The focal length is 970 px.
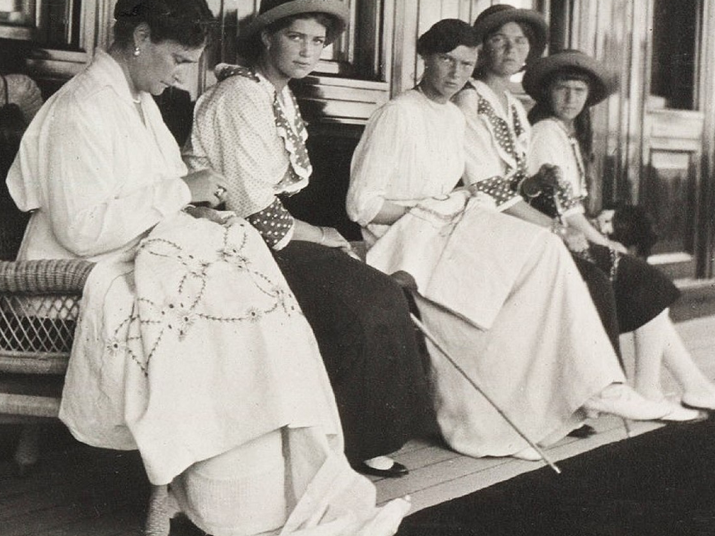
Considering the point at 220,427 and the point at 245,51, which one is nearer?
the point at 220,427

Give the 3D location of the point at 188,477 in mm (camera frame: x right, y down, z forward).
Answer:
(-350, 434, 2030)

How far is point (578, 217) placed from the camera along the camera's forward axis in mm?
3435

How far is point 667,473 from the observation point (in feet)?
8.76

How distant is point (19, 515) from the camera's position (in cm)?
226

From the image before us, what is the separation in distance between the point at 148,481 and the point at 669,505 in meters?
1.34

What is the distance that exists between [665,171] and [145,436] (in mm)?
3132

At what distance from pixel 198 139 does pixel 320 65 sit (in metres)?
0.90

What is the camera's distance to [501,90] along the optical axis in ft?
11.1

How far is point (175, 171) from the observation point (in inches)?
92.4

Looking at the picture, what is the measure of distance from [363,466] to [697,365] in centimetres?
156

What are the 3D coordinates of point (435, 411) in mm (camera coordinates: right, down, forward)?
(243, 446, 3018)

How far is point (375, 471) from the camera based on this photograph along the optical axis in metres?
2.64

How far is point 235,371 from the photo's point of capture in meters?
1.99

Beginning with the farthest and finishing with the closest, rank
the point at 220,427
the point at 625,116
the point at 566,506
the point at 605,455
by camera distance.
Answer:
the point at 625,116 → the point at 605,455 → the point at 566,506 → the point at 220,427

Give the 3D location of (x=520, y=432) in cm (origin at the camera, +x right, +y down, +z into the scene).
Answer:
(47, 47, 278)

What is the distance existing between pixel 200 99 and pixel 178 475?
3.34 feet

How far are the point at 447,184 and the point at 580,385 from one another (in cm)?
76

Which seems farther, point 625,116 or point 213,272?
point 625,116

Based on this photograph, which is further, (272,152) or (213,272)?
(272,152)

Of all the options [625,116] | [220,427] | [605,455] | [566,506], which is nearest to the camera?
[220,427]

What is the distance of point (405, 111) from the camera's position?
2962 millimetres

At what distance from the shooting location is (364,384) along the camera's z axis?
8.04 feet
